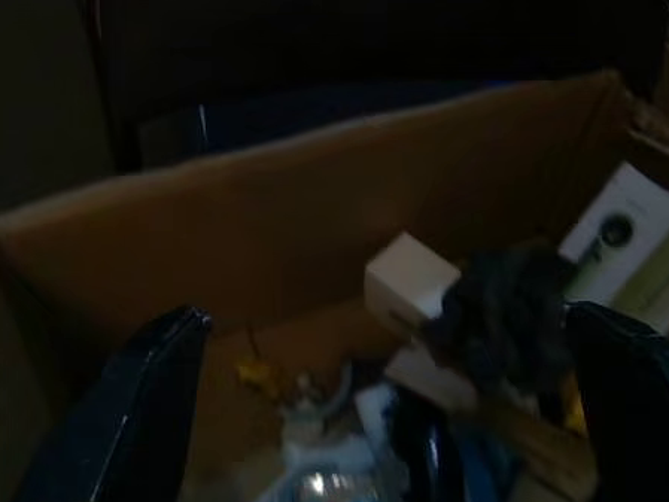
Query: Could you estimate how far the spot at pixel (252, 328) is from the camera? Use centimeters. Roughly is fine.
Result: 50
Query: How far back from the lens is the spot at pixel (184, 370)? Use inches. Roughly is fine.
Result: 4
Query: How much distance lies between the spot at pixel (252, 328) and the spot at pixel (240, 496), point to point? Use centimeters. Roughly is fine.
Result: 13
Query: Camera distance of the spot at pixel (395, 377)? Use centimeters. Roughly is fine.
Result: 40
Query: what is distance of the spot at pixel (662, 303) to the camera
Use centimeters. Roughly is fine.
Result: 40
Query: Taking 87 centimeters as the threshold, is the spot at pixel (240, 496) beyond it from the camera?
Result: No.
